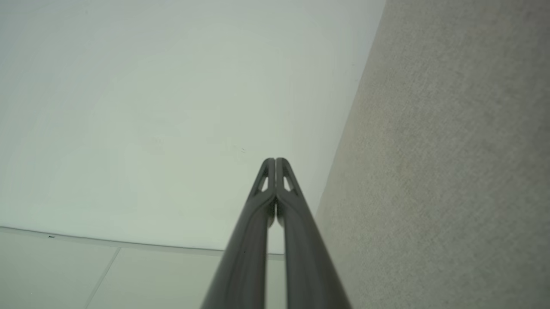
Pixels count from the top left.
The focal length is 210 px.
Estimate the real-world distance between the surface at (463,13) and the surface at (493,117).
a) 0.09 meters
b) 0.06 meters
a
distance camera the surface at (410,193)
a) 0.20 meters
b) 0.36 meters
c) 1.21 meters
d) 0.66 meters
a
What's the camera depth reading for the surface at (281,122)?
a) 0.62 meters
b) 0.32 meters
a
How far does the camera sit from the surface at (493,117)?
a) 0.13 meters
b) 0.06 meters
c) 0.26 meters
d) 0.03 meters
a
